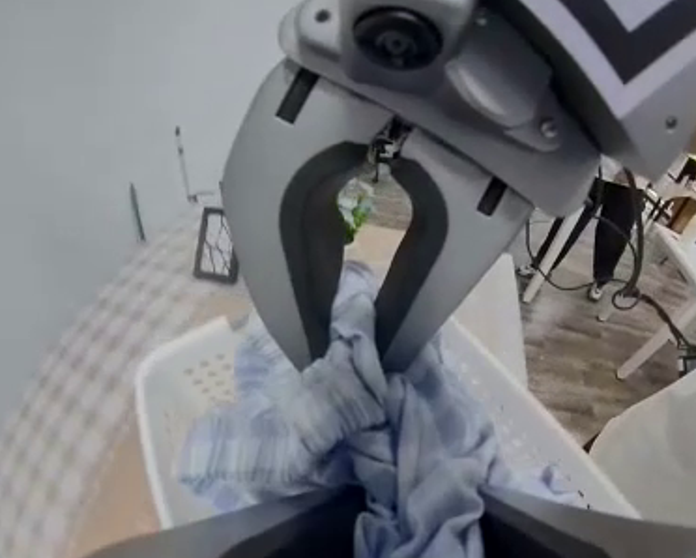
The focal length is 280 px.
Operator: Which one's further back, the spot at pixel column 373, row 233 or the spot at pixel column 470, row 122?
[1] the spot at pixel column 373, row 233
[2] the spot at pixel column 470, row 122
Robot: [1]
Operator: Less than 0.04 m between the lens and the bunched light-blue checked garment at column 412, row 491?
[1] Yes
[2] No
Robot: [2]
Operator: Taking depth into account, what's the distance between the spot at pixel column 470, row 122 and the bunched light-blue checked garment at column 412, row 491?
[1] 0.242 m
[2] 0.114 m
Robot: [2]
